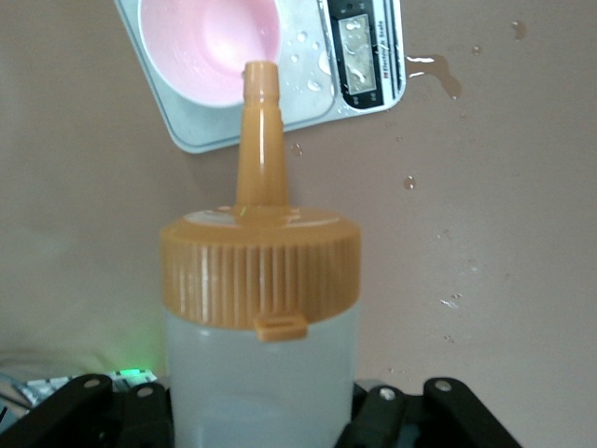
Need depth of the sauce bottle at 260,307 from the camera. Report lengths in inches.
3.2 in or so.
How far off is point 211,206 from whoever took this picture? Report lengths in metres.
0.374 m.
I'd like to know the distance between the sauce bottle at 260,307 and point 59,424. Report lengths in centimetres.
Roughly 6.2 cm in a straight line.
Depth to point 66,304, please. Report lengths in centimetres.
45.3 cm, roughly.
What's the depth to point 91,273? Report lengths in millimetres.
Around 426 mm.
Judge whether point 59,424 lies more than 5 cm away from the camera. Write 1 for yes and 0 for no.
1
